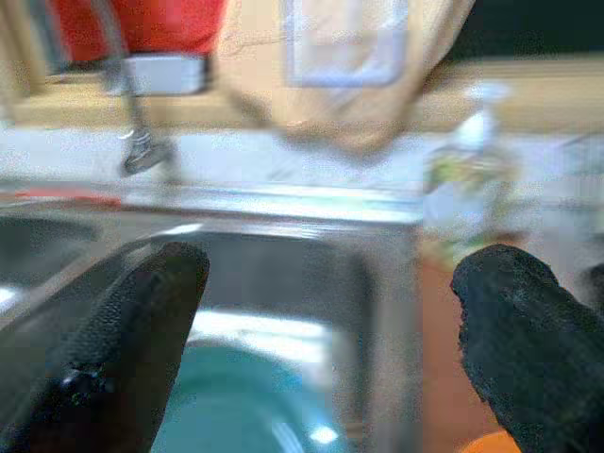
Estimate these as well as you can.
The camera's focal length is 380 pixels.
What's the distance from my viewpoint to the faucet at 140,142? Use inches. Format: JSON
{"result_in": 21.2}

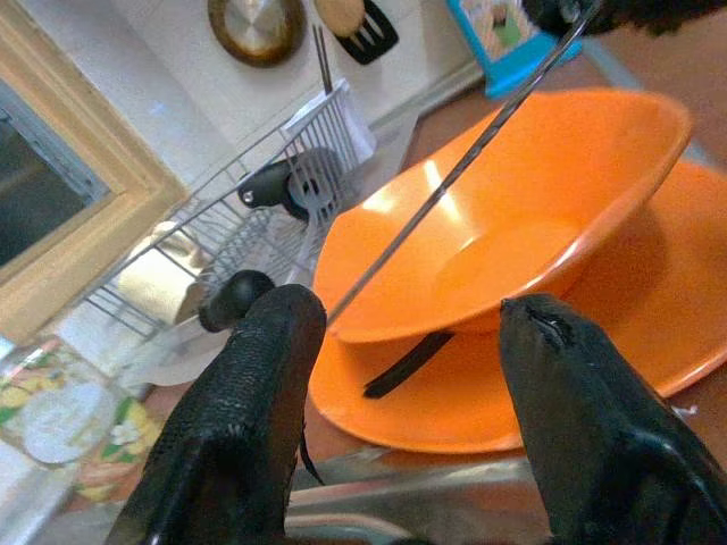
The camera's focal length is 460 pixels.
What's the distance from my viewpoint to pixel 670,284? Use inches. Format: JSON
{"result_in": 7.4}

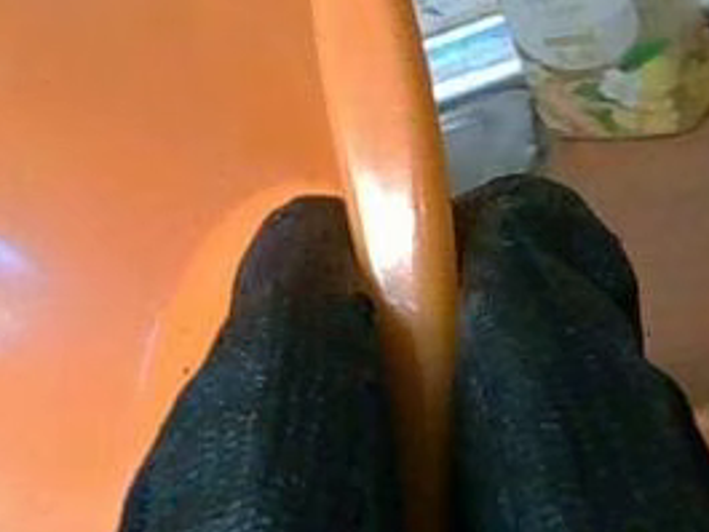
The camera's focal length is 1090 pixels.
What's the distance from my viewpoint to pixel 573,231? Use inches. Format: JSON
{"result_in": 3.4}

